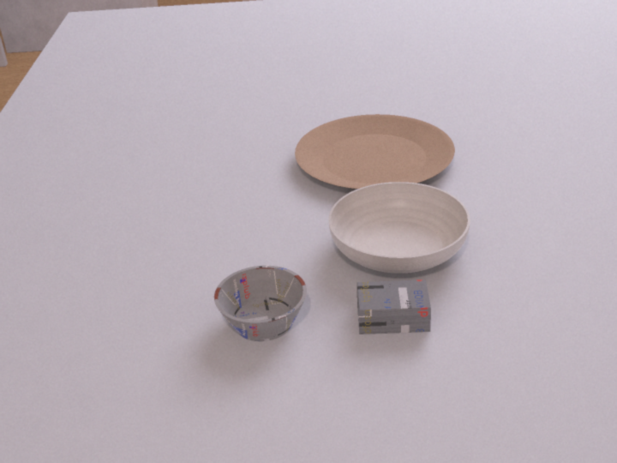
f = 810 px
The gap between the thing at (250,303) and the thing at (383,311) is 39 millimeters.
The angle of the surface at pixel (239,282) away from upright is 22 degrees.
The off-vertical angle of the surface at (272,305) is 90 degrees.
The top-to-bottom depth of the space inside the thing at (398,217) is 28 millimeters.
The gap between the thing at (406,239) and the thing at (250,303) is 51 millimeters.
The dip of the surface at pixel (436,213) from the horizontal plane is 46 degrees.
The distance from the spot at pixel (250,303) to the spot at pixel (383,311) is 112 millimeters.
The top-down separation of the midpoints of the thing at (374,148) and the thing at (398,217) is 161 millimeters.
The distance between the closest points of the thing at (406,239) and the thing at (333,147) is 22 millimeters.
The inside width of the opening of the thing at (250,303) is 65 millimeters.
